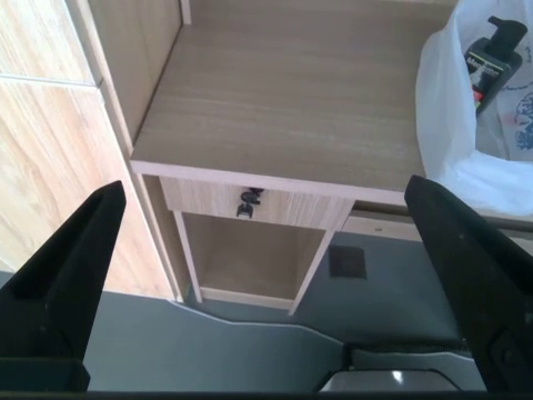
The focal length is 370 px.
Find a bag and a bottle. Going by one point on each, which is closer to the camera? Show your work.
Bag: pixel (494, 159), depth ≈ 35.6 cm
Bottle: pixel (492, 59), depth ≈ 44.8 cm
Comparison: 35.6 < 44.8
Closer: bag
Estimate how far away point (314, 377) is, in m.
0.976
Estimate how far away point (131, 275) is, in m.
0.866
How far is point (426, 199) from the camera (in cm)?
11.7
